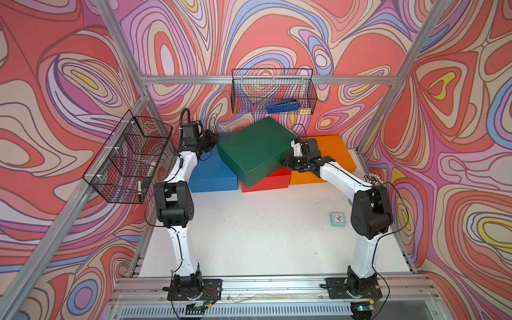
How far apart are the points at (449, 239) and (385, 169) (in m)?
0.421
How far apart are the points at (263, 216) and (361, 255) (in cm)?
45.3
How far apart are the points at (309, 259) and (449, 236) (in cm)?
49.6
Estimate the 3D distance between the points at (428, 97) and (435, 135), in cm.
15.7
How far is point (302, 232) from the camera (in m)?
0.901
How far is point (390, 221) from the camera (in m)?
0.539
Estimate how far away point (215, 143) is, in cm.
90.4
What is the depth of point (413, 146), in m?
0.840
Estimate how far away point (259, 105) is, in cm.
105.3
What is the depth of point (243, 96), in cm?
100.9
